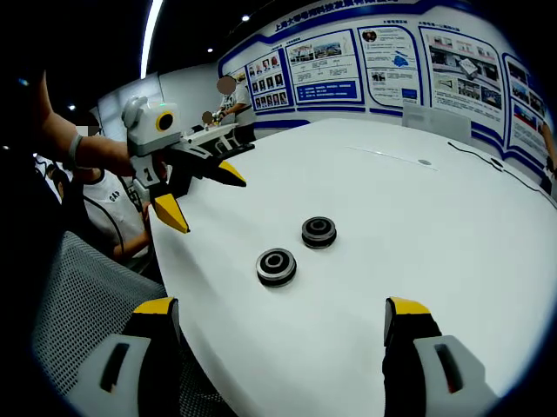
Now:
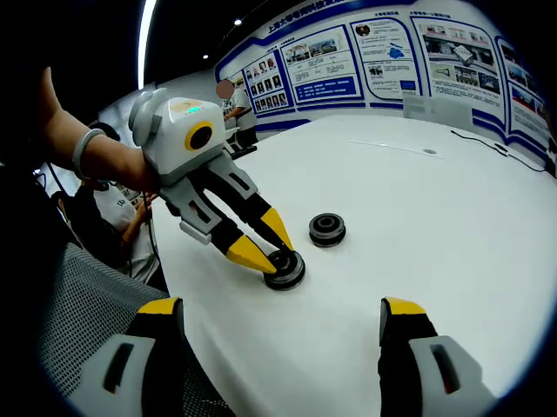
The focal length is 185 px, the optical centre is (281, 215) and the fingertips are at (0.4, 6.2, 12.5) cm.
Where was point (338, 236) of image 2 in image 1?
[329, 239]
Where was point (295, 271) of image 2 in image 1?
[287, 270]
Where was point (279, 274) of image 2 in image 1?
[272, 272]
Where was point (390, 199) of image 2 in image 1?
[381, 206]
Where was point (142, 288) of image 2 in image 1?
[139, 282]
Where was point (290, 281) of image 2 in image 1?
[282, 279]
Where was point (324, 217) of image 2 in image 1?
[316, 220]
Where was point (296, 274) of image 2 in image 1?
[288, 273]
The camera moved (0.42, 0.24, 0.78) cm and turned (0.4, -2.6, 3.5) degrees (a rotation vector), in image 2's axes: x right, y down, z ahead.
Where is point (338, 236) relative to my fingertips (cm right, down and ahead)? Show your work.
In image 1: (329, 239)
Lens distortion: small
Without the rotation = (329, 239) rotated by (-0.4, 2.6, -3.5) degrees = (340, 237)
Parallax in x = 340 - 338 = 2 px, too small to triangulate
Estimated depth ≈ 19.5 cm
Right of the camera ≈ 6.2 cm
Down from the camera ≈ 2.4 cm
Offset = (right, down, depth) - fingertips = (6.2, 2.4, 19.5) - (0.4, 6.2, 12.5) = (5.8, -3.8, 7.0) cm
Is that point where the fingertips would close? no
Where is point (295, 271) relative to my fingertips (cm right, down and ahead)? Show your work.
In image 1: (287, 270)
Lens distortion: small
Without the rotation = (287, 270) rotated by (-0.4, 2.6, -3.5) degrees = (299, 271)
Parallax in x = 299 - 295 = 4 px, too small to triangulate
Estimated depth ≈ 16.5 cm
Right of the camera ≈ 1.2 cm
Down from the camera ≈ 5.3 cm
Offset = (right, down, depth) - fingertips = (1.2, 5.3, 16.5) - (0.4, 6.2, 12.5) = (0.8, -0.9, 4.0) cm
Is that point where the fingertips would close? no
